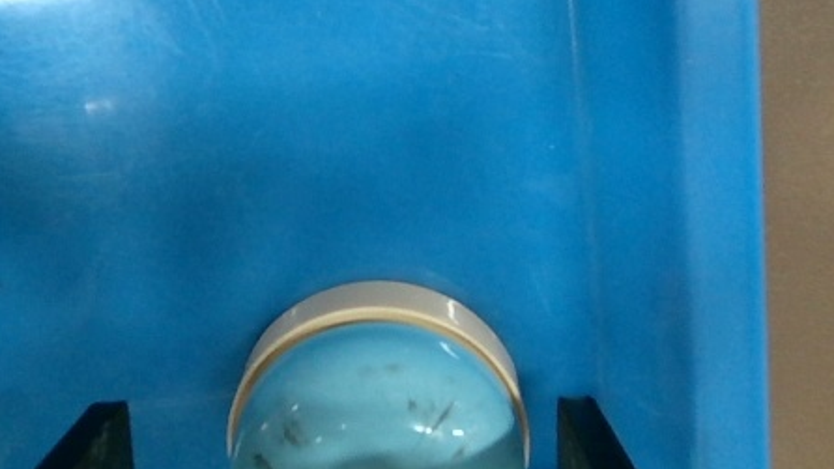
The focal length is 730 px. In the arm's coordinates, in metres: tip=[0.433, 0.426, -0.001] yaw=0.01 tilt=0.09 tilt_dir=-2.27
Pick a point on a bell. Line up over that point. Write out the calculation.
Bell: at (376, 436)
Spot straight below the gripper: (343, 411)
Offset right in the image ≈ 0.010 m
Offset up in the image ≈ 0.014 m, ignoring height (the point only appears below the landing spot because of the viewpoint)
Image right, in the arm's axes = (cos(yaw), sin(yaw)) = (cos(0.01), sin(0.01)) = (1.000, 0.010)
Image up, in the arm's axes = (-sin(yaw), cos(yaw)) = (-0.010, 1.000)
Move = offset right × image right + offset up × image up = 0.010 × (1.000, 0.010) + 0.014 × (-0.010, 1.000) = (0.010, 0.014) m
Target = tip + move = (0.433, 0.426) + (0.010, 0.014) = (0.443, 0.440) m
Distance to move = √(0.010² + 0.014²) = 0.017 m
Already lined up (within 0.02 m)? 0.017 < 0.02, so yes
